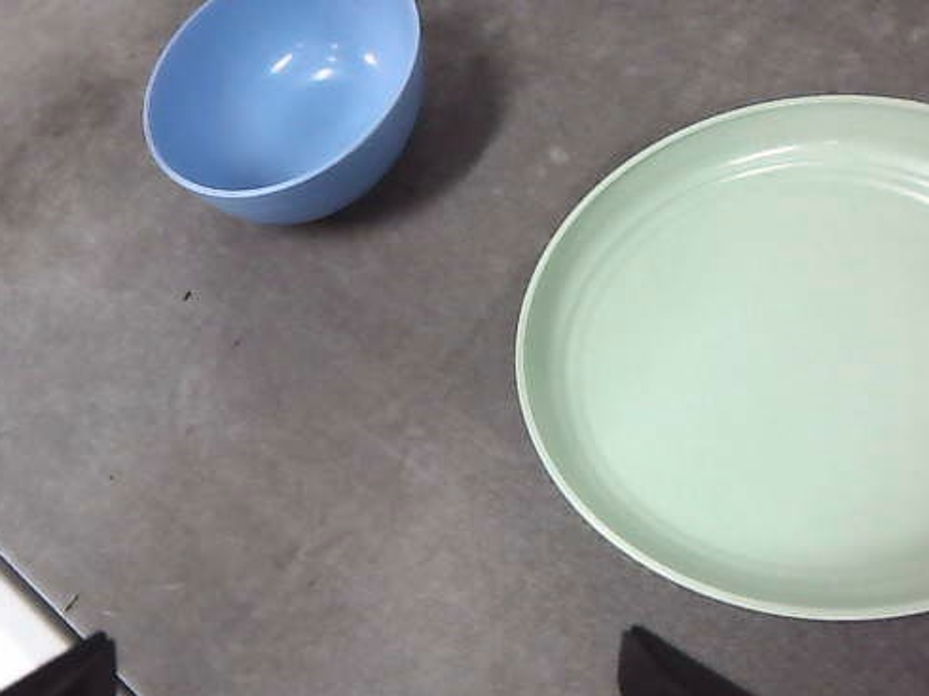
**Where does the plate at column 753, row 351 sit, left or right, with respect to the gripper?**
Right

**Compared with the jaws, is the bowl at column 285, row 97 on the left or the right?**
Left

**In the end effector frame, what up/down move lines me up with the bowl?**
Up by 3.3 inches

